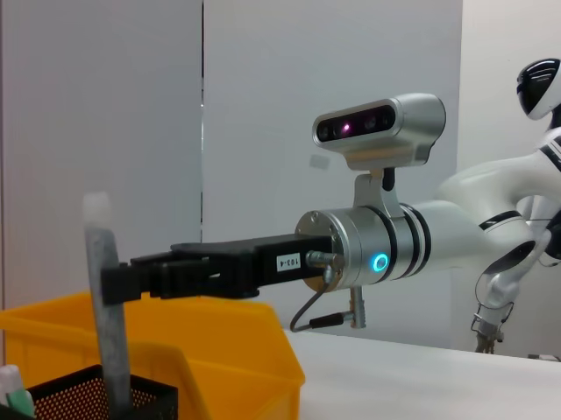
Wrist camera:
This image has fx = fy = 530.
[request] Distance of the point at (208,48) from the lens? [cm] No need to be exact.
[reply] 88 cm
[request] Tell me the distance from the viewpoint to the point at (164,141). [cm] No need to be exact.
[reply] 78 cm
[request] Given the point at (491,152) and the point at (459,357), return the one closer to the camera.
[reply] the point at (459,357)
